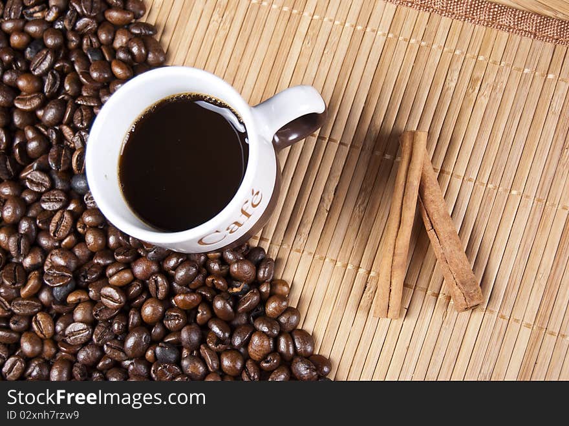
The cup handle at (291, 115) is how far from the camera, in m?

Depth: 0.312 m.

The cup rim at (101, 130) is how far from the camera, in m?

Depth: 0.307 m.

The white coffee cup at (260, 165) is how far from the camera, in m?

Depth: 0.304 m.

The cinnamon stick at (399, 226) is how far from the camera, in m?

Depth: 0.359 m.

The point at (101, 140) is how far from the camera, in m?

Depth: 0.308 m.

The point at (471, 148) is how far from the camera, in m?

Depth: 0.371 m.

